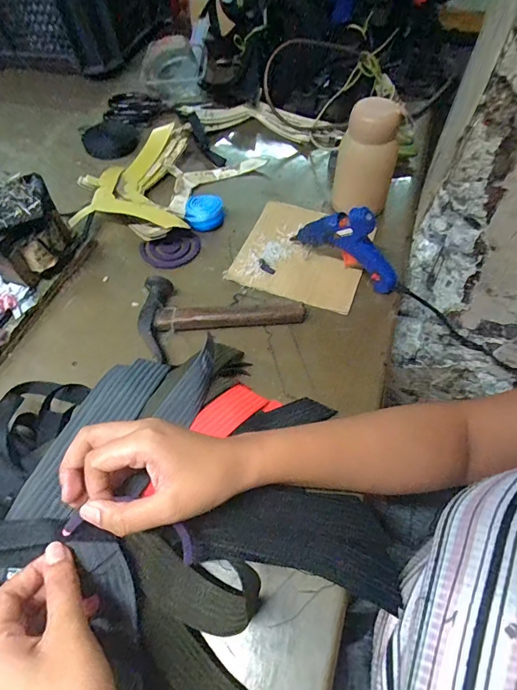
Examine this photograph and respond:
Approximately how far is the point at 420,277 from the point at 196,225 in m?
0.310

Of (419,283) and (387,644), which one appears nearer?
(387,644)

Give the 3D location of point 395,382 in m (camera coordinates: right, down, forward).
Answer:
(0.229, 0.062, 0.663)

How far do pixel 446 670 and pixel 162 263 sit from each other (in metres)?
0.475

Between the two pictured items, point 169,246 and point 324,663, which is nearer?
point 324,663

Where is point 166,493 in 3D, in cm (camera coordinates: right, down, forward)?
(-6.0, 9.8, 26.1)

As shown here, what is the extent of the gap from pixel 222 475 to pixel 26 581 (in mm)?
133

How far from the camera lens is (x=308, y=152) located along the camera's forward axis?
2.125ft

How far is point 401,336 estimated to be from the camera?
58.3 centimetres

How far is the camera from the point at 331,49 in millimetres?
688

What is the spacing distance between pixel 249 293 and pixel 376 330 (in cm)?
15.6

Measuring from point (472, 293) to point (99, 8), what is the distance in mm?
861

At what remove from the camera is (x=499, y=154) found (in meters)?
0.328

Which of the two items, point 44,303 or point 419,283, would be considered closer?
point 44,303

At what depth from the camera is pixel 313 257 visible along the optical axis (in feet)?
1.683

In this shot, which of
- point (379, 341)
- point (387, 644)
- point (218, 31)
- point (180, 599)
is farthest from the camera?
point (218, 31)

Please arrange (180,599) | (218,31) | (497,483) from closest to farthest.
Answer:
(497,483) → (180,599) → (218,31)

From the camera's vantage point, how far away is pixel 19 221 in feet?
1.372

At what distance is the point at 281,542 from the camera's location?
12.55 inches

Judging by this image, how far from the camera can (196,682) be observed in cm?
26.1

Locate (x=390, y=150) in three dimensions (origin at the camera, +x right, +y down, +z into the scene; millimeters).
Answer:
(158, -233, 476)

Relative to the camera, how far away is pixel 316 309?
1.542ft

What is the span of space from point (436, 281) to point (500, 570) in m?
0.379
